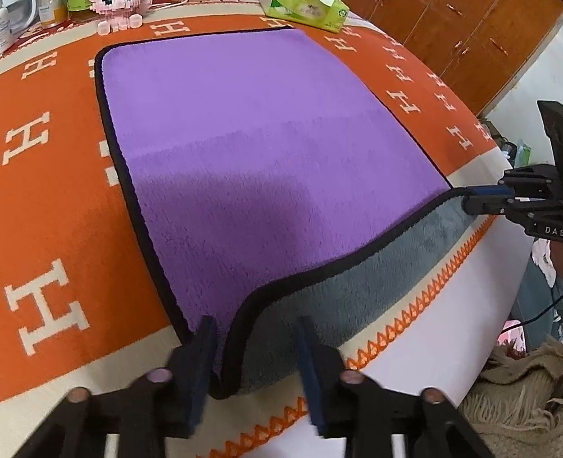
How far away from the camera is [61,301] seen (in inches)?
4.41

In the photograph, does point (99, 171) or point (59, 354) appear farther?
point (99, 171)

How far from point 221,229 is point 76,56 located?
0.952 ft

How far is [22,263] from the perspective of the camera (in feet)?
0.363

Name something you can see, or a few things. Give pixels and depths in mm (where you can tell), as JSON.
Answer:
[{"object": "orange blanket", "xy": [5, 220]}, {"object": "purple towel", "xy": [253, 138], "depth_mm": 200}]

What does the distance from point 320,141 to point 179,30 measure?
0.249 m

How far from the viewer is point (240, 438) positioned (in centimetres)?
11.1

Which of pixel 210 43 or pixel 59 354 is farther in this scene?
pixel 210 43

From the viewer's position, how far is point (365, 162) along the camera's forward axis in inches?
9.06

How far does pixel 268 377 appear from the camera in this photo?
111 millimetres

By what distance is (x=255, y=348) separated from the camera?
112mm

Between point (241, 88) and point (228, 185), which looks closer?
point (228, 185)

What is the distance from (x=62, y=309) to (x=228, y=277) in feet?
0.318

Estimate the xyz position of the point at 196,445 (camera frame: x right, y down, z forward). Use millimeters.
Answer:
(-40, 107, 103)

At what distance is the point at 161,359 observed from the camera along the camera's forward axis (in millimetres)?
119

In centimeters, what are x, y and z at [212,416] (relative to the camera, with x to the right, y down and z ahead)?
(-3.2, 9.3, 11.3)

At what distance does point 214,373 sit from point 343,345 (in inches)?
3.28

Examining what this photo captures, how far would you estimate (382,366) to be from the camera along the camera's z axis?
0.509 ft
